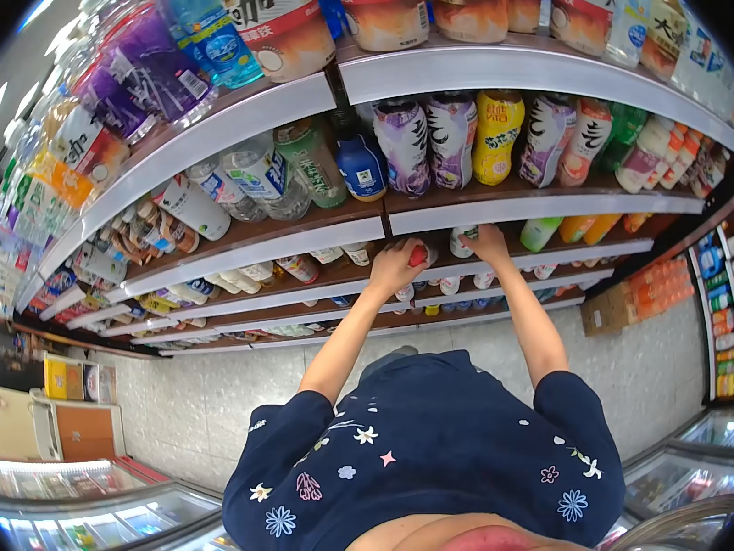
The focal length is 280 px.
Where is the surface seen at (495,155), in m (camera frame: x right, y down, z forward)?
(0.185, -0.177, 0.350)

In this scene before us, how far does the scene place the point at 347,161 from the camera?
0.372 meters

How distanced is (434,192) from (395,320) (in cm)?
98.2

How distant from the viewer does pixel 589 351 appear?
1242 millimetres

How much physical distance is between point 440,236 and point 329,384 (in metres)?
0.471

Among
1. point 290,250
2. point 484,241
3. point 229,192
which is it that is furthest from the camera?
point 290,250

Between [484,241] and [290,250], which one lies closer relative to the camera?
[484,241]

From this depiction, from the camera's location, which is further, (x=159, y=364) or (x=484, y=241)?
(x=159, y=364)

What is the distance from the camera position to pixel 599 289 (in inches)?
44.89

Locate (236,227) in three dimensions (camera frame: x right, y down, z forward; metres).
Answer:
(-0.260, -0.099, 0.517)

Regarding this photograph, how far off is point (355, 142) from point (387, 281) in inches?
9.96

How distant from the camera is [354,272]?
0.813 meters

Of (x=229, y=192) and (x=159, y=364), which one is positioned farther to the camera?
(x=159, y=364)

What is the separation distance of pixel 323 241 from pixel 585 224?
657mm

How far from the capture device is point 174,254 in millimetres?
559

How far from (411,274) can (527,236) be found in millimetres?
347

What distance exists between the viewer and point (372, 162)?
373mm

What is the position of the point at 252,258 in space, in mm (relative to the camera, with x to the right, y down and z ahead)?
(-251, -39, 584)

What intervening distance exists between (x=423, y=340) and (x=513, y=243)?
88.6 cm

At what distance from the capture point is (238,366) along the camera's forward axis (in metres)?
1.786

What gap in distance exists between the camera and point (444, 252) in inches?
27.98

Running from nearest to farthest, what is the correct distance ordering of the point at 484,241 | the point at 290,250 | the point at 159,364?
the point at 484,241, the point at 290,250, the point at 159,364

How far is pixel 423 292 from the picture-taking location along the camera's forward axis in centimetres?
103.7
